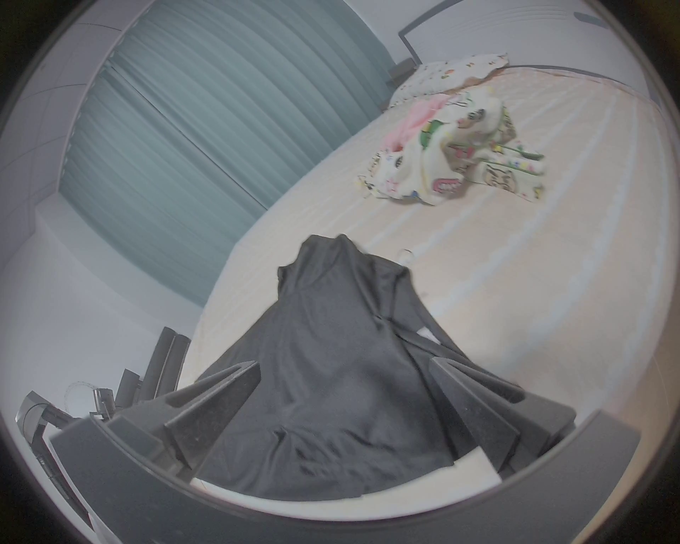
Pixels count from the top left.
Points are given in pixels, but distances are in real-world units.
I'd like to know the distance between the spot at pixel (382, 202) and the spot at pixel (503, 199).
Answer: A straight line from the spot at pixel (382, 202) to the spot at pixel (503, 199) would be 21.1 centimeters long.
How far away from the viewer does the spot at pixel (359, 353) sit?
Answer: The distance from the camera to the spot at pixel (359, 353) is 18.8 centimeters.
2 centimeters — is the spot at pixel (463, 382) closer than that to the camera? (yes/no)
Answer: No
between the spot at pixel (203, 221) and the spot at pixel (503, 199) which is further from camera
Answer: Seen from the camera, of the spot at pixel (203, 221) and the spot at pixel (503, 199) the further one is the spot at pixel (203, 221).
In this picture, how far from the camera is the spot at pixel (370, 298)?
Answer: Looking through the camera, the spot at pixel (370, 298) is about 21.4 centimeters away.
Seen from the camera, which is farther off, the spot at pixel (478, 292) or the spot at pixel (382, 202)?
Answer: Of the spot at pixel (478, 292) and the spot at pixel (382, 202), the one farther from the camera is the spot at pixel (382, 202).
Could you tell me how far apart the spot at pixel (463, 382) and the spot at pixel (478, 292) really are?
Answer: The spot at pixel (463, 382) and the spot at pixel (478, 292) sit about 12.2 centimeters from each other.
